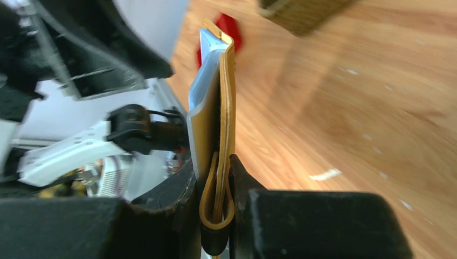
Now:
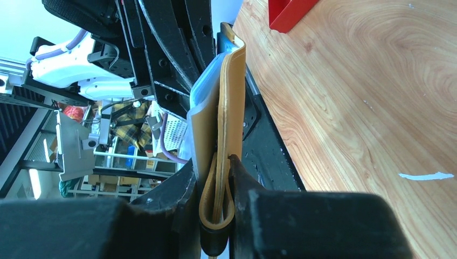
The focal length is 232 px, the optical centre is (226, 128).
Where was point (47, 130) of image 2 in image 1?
out of view
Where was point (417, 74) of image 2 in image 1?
[307, 105]
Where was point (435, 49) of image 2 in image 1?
[313, 88]
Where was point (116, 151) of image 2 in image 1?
hidden
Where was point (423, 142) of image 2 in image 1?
[320, 151]
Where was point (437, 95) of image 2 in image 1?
[320, 118]
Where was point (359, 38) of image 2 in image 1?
[268, 82]
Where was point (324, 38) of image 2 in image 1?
[244, 82]
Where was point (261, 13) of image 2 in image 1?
[191, 63]
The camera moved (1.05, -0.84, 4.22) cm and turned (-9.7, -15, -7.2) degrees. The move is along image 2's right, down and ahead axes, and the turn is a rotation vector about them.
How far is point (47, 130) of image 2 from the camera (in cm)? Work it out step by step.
Same point in image 1: out of view, so can't triangulate
Estimated depth ≈ 390.9 cm
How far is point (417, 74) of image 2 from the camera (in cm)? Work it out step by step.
Same point in image 1: (307, 105)
Lens distortion: small
Without the rotation = (307, 105) rotated by (9.7, 15, 7.2) degrees = (393, 74)
Parallax in x = 393 - 417 = -24 px
Pixels from centre = 393 - 226 = 167 px
Depth = (focal length * move right - pixels from centre * move ahead) / parallax = (232 * 1.05 - 167 * 4.22) / (-24) = (243.6 - 704.74) / (-24) = -461.14 / (-24) = 19.2 cm
